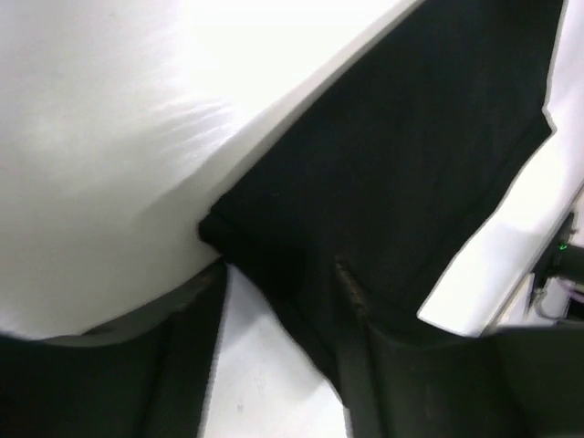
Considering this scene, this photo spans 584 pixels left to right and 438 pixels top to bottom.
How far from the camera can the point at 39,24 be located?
9.0 centimetres

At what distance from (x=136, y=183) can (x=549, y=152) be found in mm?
505

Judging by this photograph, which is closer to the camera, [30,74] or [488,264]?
[30,74]

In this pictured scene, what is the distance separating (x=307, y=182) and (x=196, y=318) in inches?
3.44

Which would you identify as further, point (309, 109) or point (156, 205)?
point (309, 109)

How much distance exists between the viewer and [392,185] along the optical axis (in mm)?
208

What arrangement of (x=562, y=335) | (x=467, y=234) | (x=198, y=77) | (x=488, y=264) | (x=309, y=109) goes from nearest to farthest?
(x=562, y=335) < (x=198, y=77) < (x=309, y=109) < (x=467, y=234) < (x=488, y=264)

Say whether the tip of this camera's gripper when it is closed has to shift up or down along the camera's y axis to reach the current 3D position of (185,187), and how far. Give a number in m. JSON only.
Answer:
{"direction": "up", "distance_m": 0.029}

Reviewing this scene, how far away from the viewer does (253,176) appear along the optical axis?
0.147 metres

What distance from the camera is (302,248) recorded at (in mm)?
173

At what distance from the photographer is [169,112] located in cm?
11.8

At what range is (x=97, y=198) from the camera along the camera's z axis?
0.111 m

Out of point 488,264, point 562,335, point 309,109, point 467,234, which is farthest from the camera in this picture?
point 488,264

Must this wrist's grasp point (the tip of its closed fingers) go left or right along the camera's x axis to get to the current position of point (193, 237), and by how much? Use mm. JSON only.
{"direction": "left", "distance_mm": 32}

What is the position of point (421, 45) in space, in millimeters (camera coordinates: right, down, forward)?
(71, -98, 196)

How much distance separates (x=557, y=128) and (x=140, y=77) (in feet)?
1.661

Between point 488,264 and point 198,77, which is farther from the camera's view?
point 488,264

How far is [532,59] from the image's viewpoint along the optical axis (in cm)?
30.1

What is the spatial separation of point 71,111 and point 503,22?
0.924 feet

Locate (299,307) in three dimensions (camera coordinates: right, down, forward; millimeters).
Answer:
(4, 43, 182)

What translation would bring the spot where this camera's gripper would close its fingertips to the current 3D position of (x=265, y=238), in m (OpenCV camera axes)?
(-0.006, -0.010, 0.008)

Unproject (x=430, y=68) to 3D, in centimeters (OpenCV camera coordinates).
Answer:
(8.0, -8.9, 20.6)

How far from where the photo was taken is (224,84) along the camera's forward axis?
0.129 meters

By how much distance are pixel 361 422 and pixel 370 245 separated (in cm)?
13.2

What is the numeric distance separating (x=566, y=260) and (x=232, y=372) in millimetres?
630

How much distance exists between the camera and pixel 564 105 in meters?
0.431

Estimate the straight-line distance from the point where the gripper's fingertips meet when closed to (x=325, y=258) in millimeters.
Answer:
43
